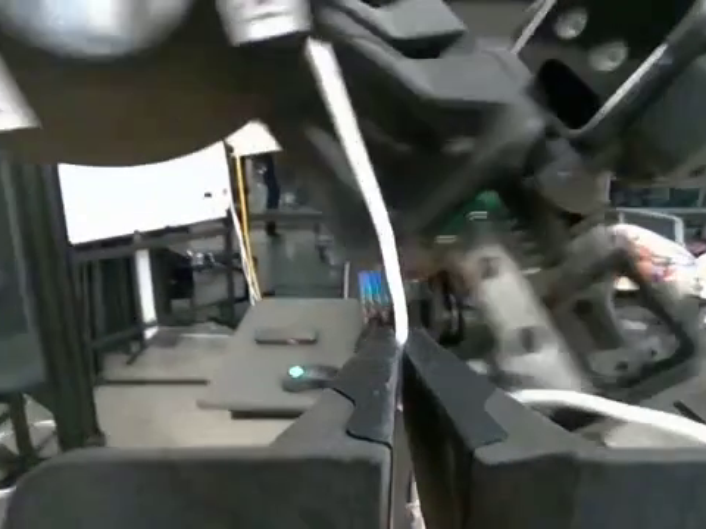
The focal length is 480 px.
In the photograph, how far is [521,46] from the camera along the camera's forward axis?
0.496 feet

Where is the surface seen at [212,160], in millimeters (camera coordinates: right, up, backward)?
(-902, 666, -3043)

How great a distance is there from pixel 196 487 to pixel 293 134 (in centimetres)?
9.7

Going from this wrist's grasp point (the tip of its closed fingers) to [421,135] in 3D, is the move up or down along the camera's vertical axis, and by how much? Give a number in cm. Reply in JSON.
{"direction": "up", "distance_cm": 5.1}

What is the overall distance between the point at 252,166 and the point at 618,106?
3541 millimetres

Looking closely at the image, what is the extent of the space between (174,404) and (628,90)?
2812mm

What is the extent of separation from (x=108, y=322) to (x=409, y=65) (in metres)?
3.068

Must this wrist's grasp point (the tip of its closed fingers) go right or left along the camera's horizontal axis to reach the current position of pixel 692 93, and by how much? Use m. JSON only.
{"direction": "right", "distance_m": 0.076}

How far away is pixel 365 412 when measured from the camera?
6.7cm

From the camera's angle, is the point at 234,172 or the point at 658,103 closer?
the point at 658,103

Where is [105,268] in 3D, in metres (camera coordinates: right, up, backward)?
(-1.434, -0.021, -2.732)

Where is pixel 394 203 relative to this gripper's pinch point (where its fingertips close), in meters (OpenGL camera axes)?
(0.000, 0.034, -0.013)

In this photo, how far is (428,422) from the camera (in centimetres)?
7.8

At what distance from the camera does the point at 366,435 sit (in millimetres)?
60

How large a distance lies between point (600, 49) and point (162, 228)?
2983 mm

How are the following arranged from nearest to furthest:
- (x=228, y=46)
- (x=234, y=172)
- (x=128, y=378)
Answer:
(x=228, y=46) → (x=128, y=378) → (x=234, y=172)

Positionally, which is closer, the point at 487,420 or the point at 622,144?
the point at 487,420

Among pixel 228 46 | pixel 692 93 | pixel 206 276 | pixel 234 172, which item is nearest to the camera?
pixel 228 46

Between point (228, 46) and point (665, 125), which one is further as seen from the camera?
point (665, 125)

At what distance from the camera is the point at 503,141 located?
0.115 m

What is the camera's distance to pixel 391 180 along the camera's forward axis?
0.122 metres

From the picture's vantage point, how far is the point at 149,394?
8.864ft

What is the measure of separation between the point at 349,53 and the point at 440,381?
7.3 centimetres

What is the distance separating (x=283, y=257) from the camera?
364.7 centimetres

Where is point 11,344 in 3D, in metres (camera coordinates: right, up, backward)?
(-1.334, -0.312, -1.832)

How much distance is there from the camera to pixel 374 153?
122 millimetres

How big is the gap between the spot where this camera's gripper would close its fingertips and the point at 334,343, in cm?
108.2
